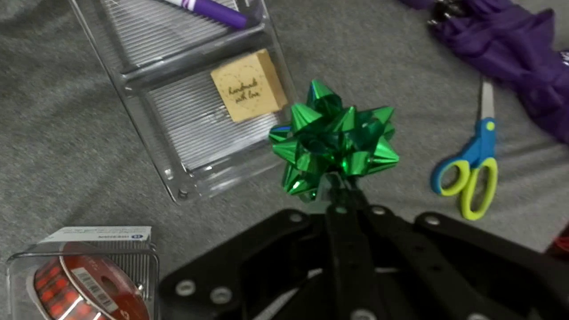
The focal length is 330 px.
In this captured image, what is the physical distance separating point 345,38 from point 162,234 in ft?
0.886

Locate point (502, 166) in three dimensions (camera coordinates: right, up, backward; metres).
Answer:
(0.280, -0.005, -0.419)

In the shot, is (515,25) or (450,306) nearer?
(450,306)

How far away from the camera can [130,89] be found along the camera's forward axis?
293 mm

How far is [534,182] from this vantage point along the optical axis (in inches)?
17.20

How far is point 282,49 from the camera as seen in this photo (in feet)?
1.042

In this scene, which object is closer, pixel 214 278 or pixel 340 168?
pixel 214 278

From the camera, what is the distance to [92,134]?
0.295 meters

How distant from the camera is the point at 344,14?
32.5 cm

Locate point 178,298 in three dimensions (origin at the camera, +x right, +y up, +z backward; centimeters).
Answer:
(-2.6, -3.4, -8.1)

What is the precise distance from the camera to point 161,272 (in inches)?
13.14

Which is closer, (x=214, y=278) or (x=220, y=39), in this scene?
(x=214, y=278)

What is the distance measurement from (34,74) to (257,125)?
7.60 inches

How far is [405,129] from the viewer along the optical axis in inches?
14.54

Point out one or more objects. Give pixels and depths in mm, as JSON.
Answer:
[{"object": "green ribbon", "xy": [338, 138], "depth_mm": 156}]

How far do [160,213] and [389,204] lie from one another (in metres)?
0.253

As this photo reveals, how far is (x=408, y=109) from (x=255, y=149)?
17.8cm

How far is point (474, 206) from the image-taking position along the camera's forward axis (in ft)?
1.369
